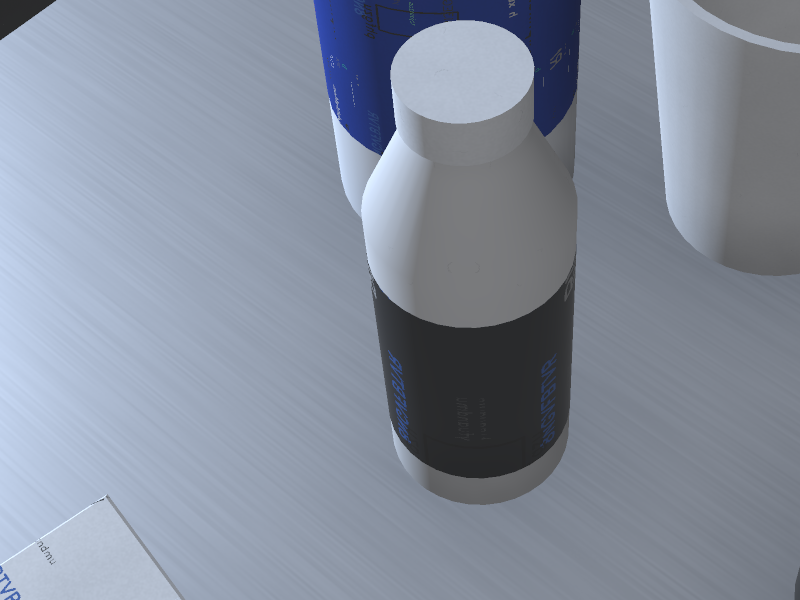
Operator: How far is the bottle at [472, 268] from me, looking through this camera (cm)?
Robot: 32.7 centimetres
Operator: Can you tell how far the spot at pixel [706, 325] is from the camera (cm)?
Robot: 44.0 centimetres
Operator: Given the spot at pixel [582, 540] and the spot at pixel [514, 155], return the one closer to the camera.
Robot: the spot at pixel [514, 155]
